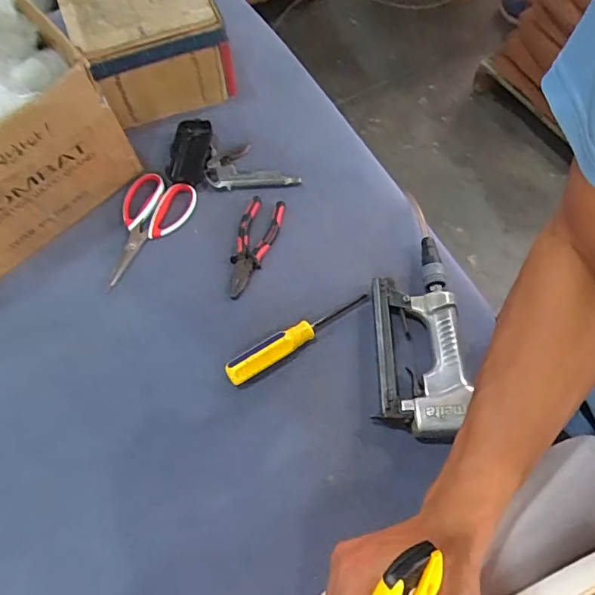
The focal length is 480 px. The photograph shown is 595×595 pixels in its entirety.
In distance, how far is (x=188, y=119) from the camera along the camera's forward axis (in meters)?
0.731

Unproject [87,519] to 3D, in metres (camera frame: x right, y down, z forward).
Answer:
(-0.229, 0.243, 0.521)

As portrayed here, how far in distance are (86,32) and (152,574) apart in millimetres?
720

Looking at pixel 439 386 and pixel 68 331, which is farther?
pixel 68 331

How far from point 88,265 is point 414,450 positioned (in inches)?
19.20

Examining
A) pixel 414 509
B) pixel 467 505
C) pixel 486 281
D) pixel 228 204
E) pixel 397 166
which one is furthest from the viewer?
pixel 397 166

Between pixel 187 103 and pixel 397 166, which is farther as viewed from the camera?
pixel 397 166

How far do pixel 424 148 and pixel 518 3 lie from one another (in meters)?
0.647

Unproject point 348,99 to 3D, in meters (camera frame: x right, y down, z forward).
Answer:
(0.186, -0.722, 1.734)

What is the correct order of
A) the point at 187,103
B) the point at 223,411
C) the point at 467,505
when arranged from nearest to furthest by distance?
the point at 467,505
the point at 223,411
the point at 187,103

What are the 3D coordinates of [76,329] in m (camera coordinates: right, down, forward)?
(-0.284, 0.041, 0.611)

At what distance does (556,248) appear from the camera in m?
0.328

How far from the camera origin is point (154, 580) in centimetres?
49.6

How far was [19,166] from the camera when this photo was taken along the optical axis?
555 millimetres

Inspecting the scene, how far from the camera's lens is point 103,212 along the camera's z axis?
2.267 ft

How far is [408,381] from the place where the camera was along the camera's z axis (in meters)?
0.556

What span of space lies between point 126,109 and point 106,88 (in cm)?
5.2

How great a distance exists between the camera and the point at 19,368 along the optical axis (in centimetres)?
60.2

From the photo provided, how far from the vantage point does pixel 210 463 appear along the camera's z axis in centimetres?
53.8

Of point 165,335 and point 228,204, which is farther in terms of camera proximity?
point 228,204

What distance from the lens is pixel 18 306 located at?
62.9cm

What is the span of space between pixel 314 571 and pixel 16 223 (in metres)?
0.544

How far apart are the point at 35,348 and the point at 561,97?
0.620 m
